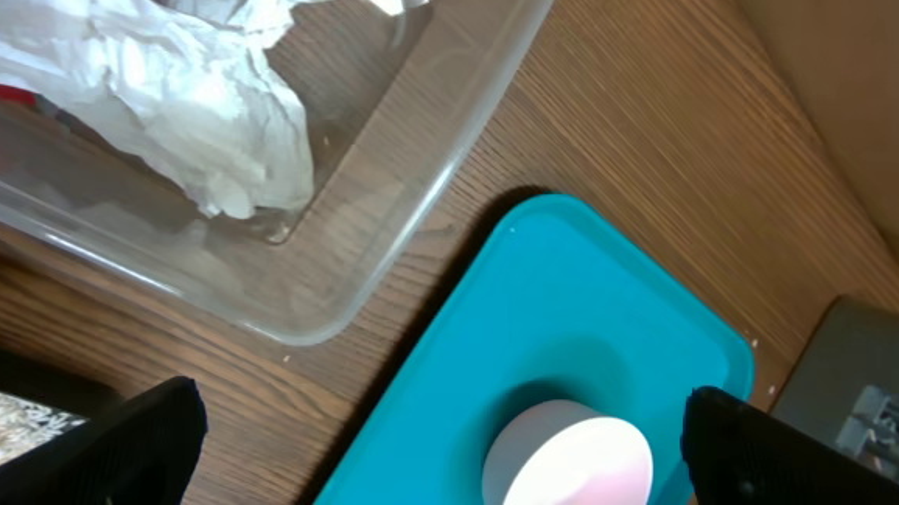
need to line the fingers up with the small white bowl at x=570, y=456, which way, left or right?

Right.

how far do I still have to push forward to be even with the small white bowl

16.4 cm.

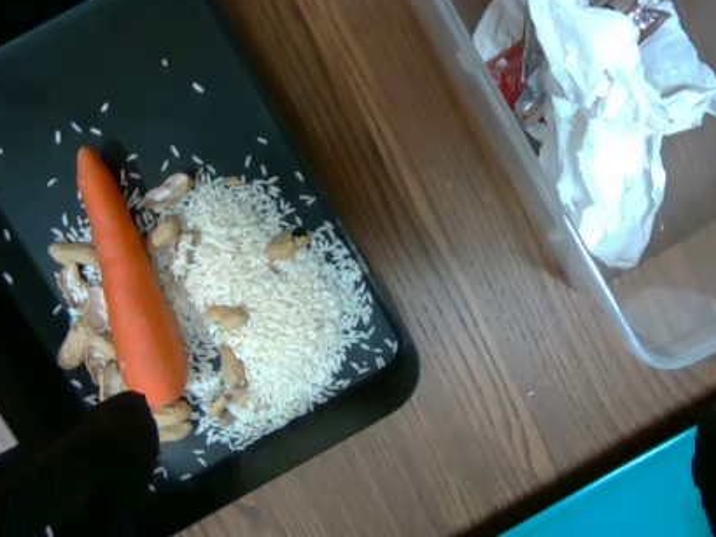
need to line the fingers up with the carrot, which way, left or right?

Left.

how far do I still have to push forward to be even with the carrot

16.0 cm.

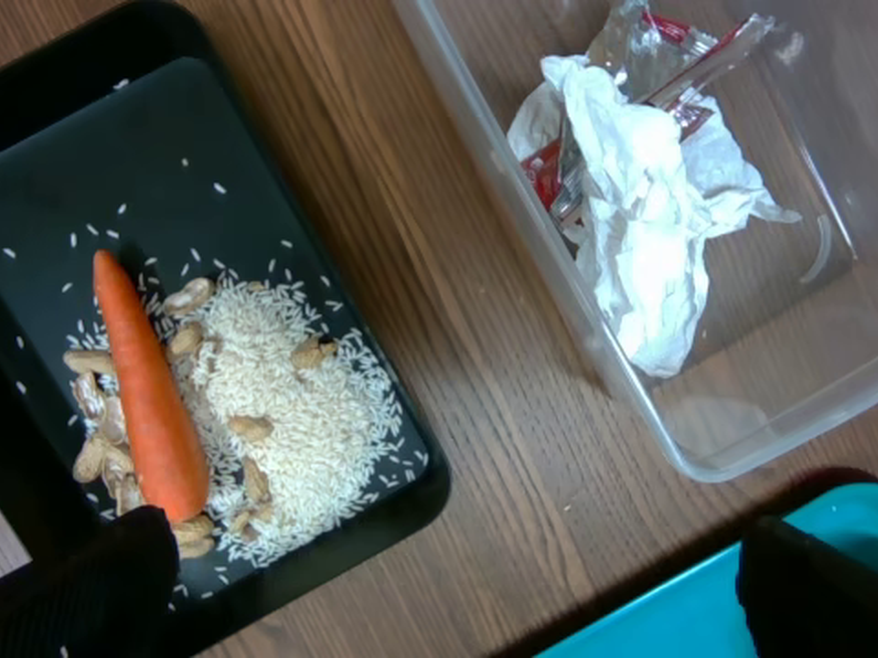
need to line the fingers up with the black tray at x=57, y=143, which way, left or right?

Left.

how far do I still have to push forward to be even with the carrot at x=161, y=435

15.9 cm.

